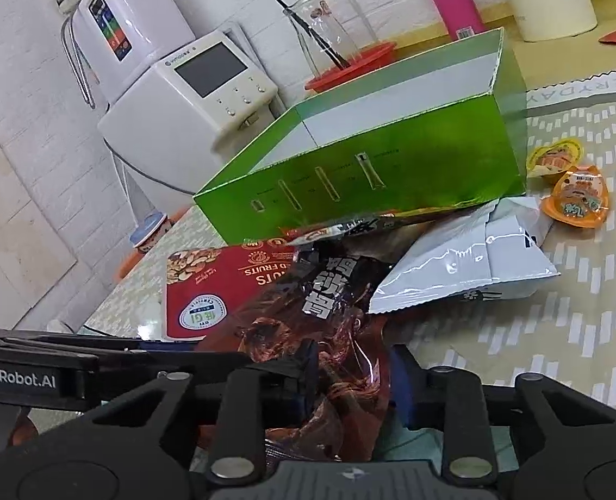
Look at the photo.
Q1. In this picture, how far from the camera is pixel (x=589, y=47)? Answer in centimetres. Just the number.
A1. 36.2

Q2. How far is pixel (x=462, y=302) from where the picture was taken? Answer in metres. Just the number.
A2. 0.187

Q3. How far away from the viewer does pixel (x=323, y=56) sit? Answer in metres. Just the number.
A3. 0.663

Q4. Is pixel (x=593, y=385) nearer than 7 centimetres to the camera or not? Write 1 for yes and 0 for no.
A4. 0

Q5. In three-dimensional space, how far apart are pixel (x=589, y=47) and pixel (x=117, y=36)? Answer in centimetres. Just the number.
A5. 91.8

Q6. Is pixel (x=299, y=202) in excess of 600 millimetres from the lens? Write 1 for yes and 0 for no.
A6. 0

